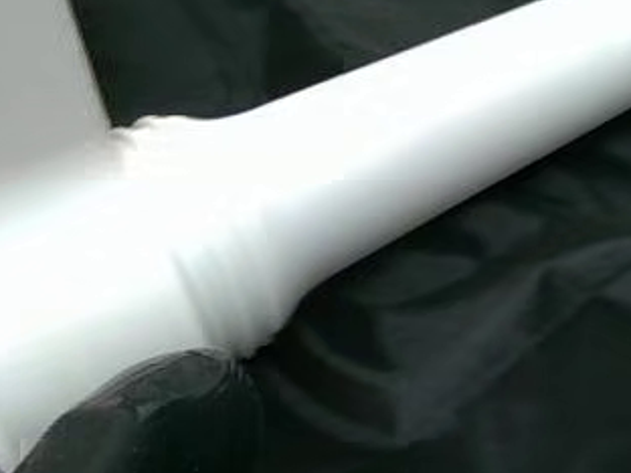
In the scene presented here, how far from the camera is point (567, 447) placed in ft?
0.390

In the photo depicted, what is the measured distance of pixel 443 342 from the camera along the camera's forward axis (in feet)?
0.443

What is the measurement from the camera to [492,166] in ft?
0.439

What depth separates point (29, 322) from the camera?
0.099 m

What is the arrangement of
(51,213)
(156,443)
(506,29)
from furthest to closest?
(506,29) → (51,213) → (156,443)

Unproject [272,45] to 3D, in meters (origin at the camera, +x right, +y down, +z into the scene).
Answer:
(-0.009, -0.044, 0.193)

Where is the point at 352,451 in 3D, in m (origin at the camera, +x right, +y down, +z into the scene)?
(0.006, 0.033, 0.123)

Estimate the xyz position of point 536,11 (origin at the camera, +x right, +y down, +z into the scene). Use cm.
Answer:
(4.2, -4.3, 15.4)

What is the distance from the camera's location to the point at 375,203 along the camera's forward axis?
125mm

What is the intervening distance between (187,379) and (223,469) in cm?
1.2

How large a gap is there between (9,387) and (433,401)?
6.1 cm

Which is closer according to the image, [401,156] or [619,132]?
[401,156]

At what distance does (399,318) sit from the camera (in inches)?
5.55

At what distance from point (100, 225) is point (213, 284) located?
0.052 feet

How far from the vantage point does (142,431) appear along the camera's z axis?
74mm

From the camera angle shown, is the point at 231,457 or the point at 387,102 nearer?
the point at 231,457

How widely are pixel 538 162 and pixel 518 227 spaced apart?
0.021 metres

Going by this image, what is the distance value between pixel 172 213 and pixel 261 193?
0.55 inches

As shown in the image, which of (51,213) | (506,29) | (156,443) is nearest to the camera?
(156,443)

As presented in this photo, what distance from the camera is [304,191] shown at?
0.121 metres

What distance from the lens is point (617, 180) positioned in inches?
6.51

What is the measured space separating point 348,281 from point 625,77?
0.221ft

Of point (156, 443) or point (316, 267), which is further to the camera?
point (316, 267)
